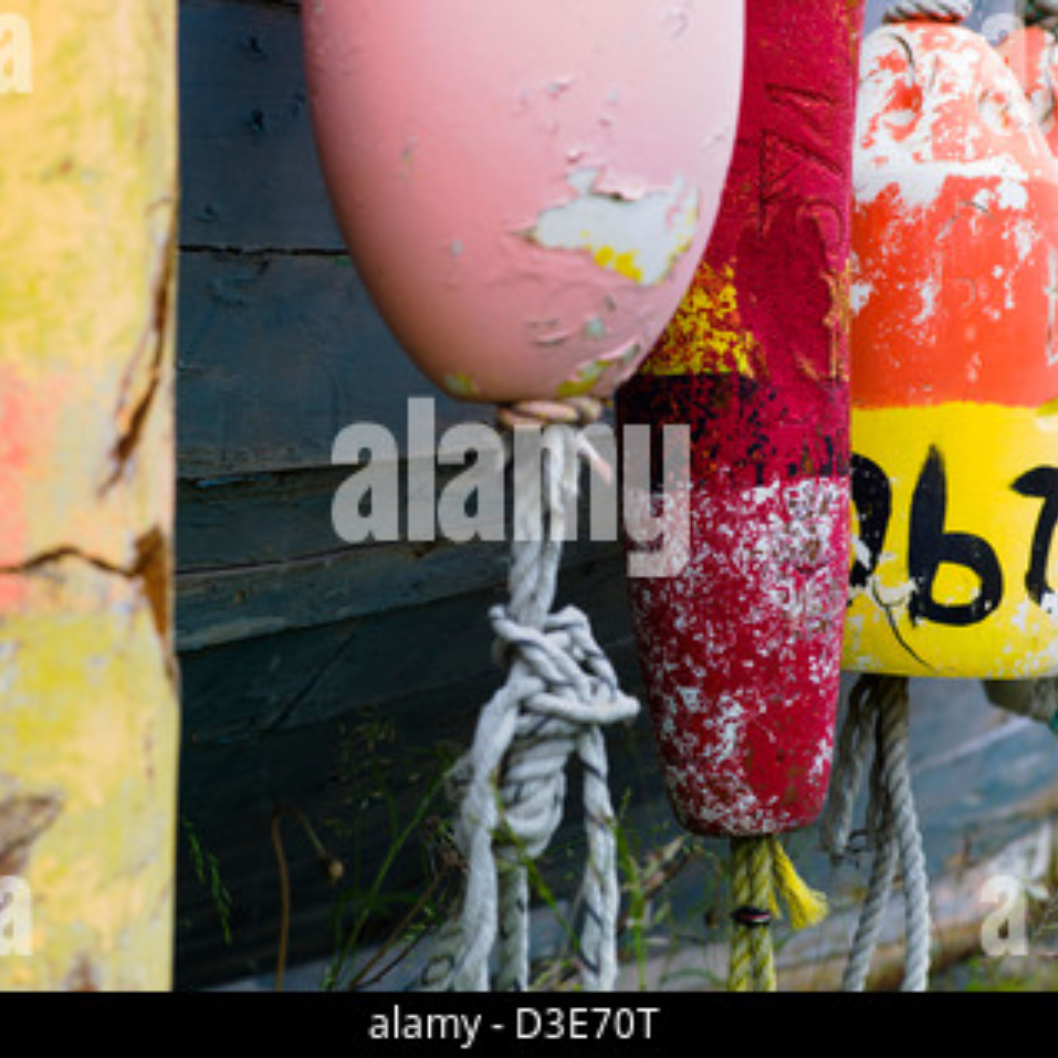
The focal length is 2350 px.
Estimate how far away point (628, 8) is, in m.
1.043
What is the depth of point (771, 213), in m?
1.232
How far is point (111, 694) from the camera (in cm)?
97.7
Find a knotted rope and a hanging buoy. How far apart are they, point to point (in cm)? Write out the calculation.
Knotted rope: at (535, 751), depth ≈ 107.7 cm
Hanging buoy: at (963, 369), depth ≈ 132.7 cm
Gap in the image plane ≈ 31.0 cm
Depth gap = 132.7 − 107.7 = 25.0 cm
Straight-line distance = √(gap in the image plane² + depth gap²) = √(31.0² + 25.0²) = 39.8 cm
